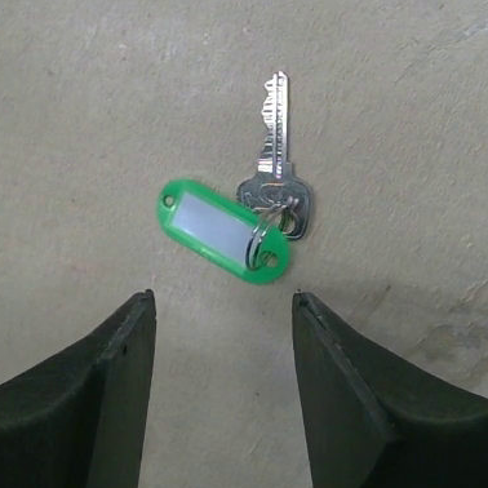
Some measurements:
breadth of the green-tagged key at pixel (214, 226): 21 mm.
the green-tagged key at pixel (214, 226) longest dimension: 48 mm.
the green-tagged key at pixel (214, 226) distance to camera: 184 mm.
range the silver key at pixel (271, 187) to the green-tagged key at pixel (214, 226): 23 mm.
